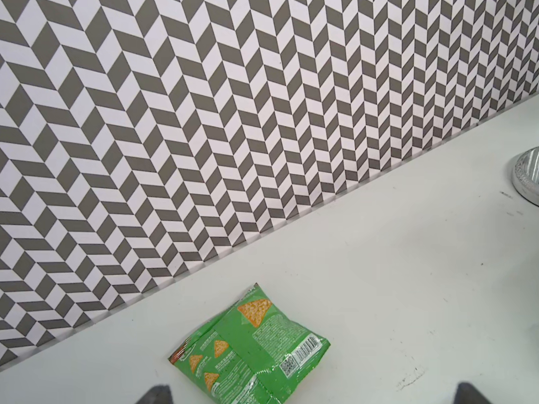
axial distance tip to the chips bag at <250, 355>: 18.3 cm.
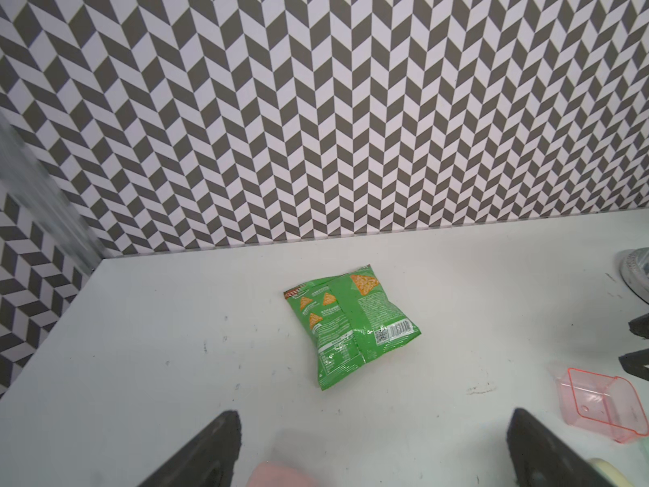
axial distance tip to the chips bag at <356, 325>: 19.0 cm.
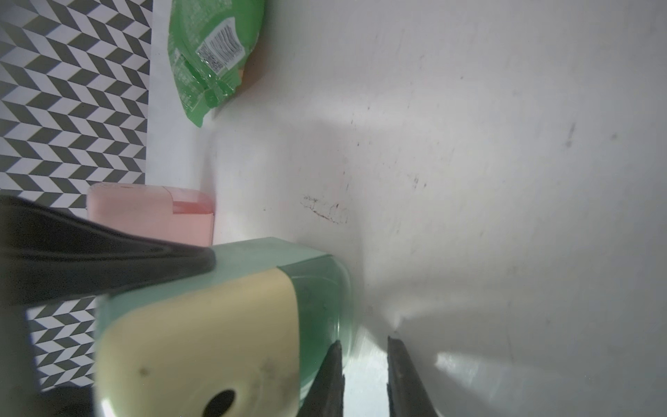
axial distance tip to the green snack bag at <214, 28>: 11.3 cm.
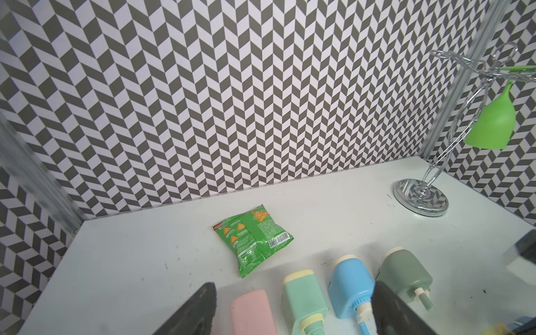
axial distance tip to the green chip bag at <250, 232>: 24.9 cm.
